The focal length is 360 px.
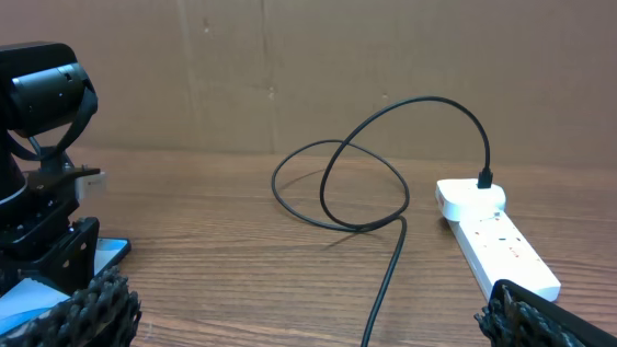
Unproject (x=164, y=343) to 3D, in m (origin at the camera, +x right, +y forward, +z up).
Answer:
(-0.121, 0.303, -0.143)

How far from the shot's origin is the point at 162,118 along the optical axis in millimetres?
671

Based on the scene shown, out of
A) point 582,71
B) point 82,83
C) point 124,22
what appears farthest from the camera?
point 124,22

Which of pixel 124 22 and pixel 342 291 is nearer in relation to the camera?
pixel 342 291

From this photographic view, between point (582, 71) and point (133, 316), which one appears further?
point (582, 71)

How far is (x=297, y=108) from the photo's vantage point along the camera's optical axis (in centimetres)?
61.6

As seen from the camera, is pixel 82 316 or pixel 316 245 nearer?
pixel 82 316

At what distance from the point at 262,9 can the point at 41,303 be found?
0.471 m

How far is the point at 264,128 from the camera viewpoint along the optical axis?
2.107ft

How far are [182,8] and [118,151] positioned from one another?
0.992ft

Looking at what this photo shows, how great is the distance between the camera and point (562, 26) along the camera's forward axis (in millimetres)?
491

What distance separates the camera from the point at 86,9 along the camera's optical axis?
60.4cm

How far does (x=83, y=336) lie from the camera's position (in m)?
0.075

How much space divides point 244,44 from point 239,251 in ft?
1.146

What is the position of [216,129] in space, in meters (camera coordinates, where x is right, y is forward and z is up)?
(-0.170, 0.661, 0.081)

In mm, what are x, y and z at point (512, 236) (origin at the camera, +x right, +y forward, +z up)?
(215, 369, -67)

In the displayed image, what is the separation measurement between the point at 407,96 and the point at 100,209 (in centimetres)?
48.9

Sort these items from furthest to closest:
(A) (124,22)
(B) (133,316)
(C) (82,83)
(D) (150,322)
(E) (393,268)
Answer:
(A) (124,22) > (E) (393,268) > (D) (150,322) > (C) (82,83) > (B) (133,316)

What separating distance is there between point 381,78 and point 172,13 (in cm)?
35.9

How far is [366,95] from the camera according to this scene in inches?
22.98

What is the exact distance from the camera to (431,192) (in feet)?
1.678

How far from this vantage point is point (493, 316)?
9.2 cm

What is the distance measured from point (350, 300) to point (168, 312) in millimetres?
169
